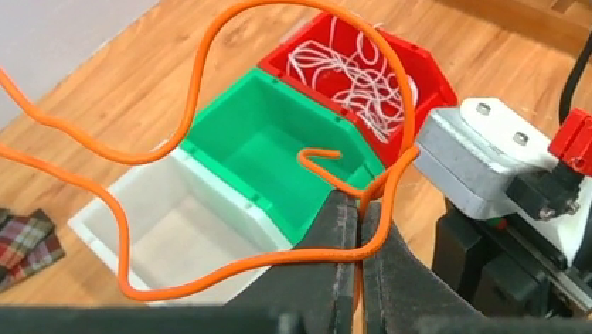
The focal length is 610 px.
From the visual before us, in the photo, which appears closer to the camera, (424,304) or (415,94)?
(424,304)

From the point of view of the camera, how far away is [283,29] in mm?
802

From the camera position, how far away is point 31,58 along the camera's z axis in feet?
2.531

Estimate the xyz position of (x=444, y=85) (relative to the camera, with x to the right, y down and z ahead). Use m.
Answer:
(0.158, -0.086, 0.634)

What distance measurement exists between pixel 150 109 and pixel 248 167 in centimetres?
16.3

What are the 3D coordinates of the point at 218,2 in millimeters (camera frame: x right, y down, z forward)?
(-106, -231, 861)

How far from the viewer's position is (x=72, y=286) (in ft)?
2.081

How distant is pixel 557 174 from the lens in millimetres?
215

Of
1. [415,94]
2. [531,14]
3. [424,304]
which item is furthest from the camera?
[531,14]

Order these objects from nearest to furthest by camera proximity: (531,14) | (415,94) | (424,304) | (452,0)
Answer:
(424,304), (415,94), (531,14), (452,0)

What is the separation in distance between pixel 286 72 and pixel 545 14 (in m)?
0.313

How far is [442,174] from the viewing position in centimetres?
23.2

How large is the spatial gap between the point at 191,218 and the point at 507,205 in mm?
466

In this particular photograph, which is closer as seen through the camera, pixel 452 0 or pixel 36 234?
pixel 36 234

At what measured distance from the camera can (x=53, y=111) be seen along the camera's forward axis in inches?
30.96

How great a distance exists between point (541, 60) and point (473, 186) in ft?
1.771

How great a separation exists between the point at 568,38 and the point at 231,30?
0.427 m

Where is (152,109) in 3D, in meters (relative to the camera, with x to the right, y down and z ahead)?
(-0.170, -0.070, 0.757)

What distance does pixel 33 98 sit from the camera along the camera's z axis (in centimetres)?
79.8

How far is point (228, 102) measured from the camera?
640 millimetres

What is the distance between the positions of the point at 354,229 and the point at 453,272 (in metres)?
0.159

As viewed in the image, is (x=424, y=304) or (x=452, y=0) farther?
(x=452, y=0)

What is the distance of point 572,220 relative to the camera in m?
0.236
